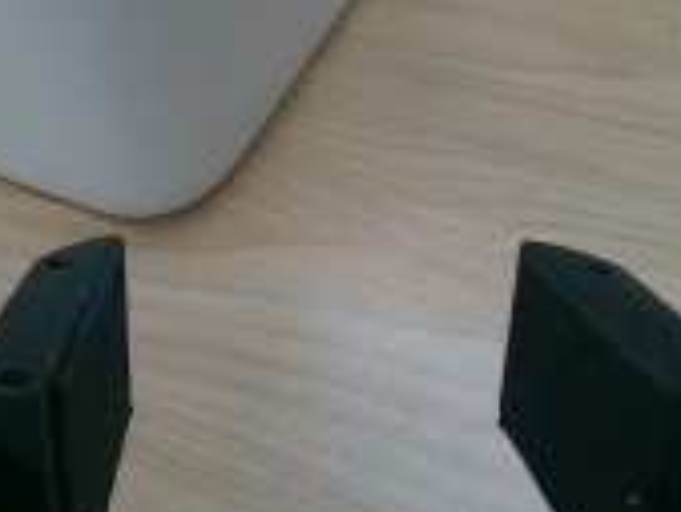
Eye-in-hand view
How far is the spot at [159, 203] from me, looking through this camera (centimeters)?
24.8 cm

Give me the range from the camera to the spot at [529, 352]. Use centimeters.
10.1 cm

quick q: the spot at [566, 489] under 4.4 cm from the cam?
No

